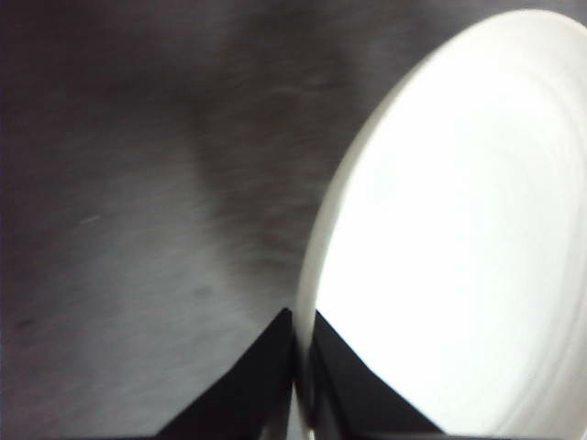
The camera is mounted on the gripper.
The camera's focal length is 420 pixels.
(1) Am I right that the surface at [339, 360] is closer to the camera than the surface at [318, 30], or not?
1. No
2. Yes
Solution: 2
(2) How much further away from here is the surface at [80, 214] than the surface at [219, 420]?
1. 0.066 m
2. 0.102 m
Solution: 2
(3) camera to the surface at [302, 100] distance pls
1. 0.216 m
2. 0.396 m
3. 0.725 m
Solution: 1
